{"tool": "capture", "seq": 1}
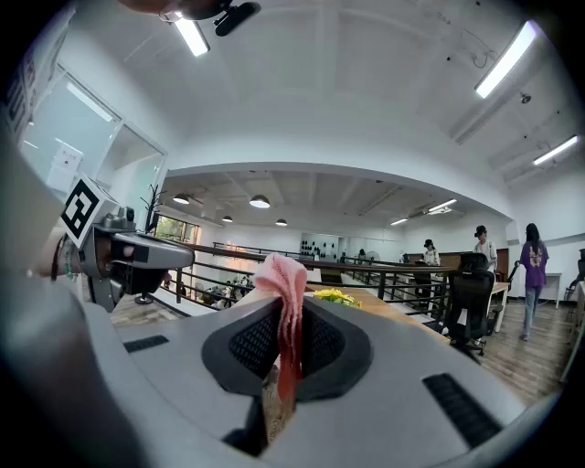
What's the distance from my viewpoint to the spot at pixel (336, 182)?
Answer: 14.7 ft
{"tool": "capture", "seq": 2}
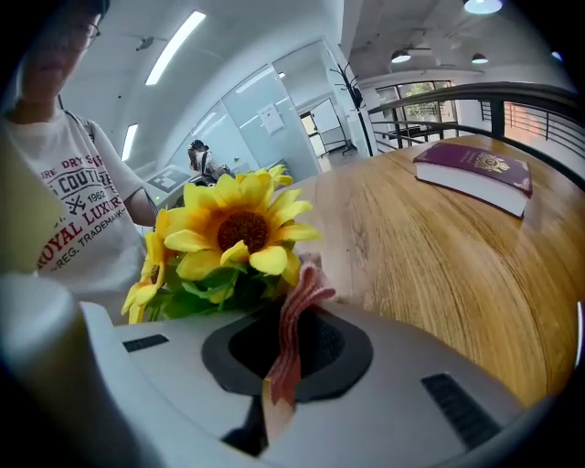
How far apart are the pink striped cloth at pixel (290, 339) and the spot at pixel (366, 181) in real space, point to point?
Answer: 1.2 ft
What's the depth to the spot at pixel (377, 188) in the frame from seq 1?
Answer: 13.7 ft
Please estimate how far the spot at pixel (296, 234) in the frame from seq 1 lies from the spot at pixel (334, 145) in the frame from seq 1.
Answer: 18.3 ft
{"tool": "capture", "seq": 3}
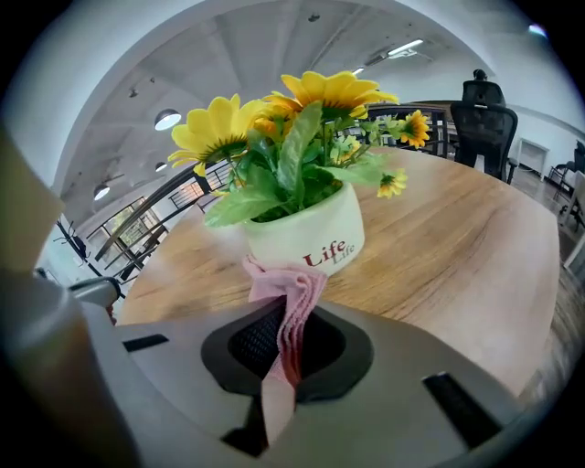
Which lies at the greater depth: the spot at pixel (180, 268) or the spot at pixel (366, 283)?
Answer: the spot at pixel (180, 268)
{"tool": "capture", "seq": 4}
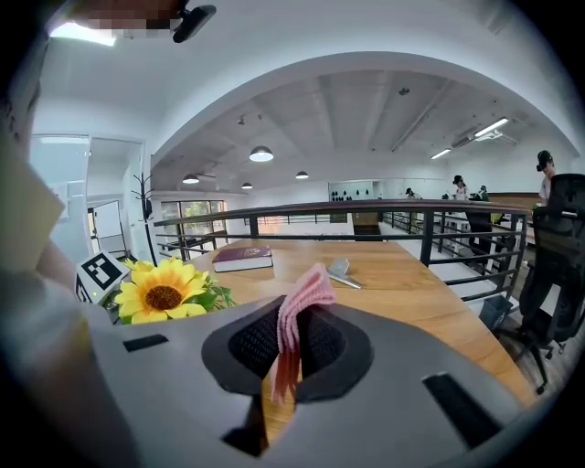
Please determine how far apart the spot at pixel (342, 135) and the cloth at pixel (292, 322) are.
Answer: 18.4 ft
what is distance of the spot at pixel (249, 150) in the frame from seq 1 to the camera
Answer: 5.7 ft
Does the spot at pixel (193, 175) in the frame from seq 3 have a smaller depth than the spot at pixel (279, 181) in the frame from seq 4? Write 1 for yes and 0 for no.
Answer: 1
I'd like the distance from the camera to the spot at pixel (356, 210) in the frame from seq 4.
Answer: 2.7 ft
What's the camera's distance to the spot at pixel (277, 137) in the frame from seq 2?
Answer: 7.2 ft
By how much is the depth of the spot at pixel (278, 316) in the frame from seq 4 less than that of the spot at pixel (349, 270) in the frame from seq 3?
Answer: 0.2 ft
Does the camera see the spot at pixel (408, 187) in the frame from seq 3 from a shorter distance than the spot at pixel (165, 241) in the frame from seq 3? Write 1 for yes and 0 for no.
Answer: 1
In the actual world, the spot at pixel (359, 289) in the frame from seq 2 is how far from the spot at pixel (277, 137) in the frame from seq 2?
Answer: 8.9 ft
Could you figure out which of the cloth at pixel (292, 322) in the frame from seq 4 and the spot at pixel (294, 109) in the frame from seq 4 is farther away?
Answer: the spot at pixel (294, 109) in the frame from seq 4
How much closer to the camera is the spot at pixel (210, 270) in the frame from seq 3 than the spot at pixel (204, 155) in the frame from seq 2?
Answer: 2.3 ft
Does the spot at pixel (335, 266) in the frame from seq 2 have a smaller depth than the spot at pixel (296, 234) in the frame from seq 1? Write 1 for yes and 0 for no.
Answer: 1
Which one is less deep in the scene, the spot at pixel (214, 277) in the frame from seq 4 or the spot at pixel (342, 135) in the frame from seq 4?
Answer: the spot at pixel (214, 277) in the frame from seq 4
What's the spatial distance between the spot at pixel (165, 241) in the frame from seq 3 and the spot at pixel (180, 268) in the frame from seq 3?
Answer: 0.9 ft
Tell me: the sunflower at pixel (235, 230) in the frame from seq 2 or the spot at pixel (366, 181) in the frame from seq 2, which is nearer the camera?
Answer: the sunflower at pixel (235, 230) in the frame from seq 2
